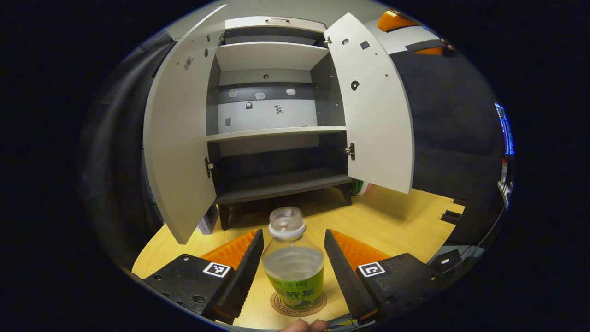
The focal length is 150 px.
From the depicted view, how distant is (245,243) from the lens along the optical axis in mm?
108

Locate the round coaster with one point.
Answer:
(276,302)

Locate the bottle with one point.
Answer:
(293, 272)

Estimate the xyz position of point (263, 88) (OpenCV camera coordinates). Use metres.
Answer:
(-0.148, -0.435, 0.602)

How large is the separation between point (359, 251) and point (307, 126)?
0.683 metres

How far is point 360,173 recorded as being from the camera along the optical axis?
0.437m

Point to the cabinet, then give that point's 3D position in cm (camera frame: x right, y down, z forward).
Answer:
[271, 120], at (-10.6, -25.2, 64.2)

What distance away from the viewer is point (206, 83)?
0.301m

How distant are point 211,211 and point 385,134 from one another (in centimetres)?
61.3

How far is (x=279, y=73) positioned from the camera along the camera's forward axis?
608 mm

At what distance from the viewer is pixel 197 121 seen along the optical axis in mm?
282

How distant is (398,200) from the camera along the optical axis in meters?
0.480

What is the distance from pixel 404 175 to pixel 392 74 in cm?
28.5

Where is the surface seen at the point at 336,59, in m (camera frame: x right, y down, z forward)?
(0.161, -0.471, 0.401)

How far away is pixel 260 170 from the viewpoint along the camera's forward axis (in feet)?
2.136

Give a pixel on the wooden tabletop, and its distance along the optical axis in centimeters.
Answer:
(392,221), 36.4 centimeters

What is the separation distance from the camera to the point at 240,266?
2.83 inches

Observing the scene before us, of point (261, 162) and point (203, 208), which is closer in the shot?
point (203, 208)

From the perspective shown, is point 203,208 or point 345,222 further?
point 345,222

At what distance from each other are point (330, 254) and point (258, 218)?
1.439ft

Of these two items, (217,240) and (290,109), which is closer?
(217,240)
